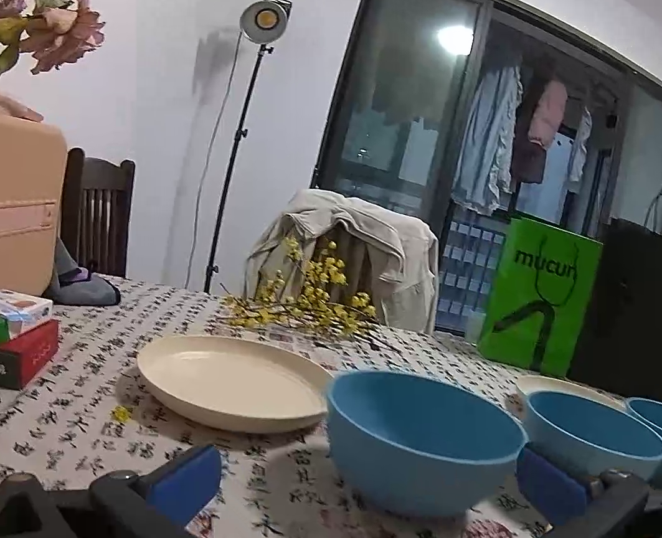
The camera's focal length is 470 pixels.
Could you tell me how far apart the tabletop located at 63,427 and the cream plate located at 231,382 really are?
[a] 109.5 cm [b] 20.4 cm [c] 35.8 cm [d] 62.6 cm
b
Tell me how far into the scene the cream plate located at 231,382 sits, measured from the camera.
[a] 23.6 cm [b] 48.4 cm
b
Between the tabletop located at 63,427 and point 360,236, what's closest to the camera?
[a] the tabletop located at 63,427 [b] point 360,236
a
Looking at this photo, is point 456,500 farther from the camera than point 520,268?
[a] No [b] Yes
a
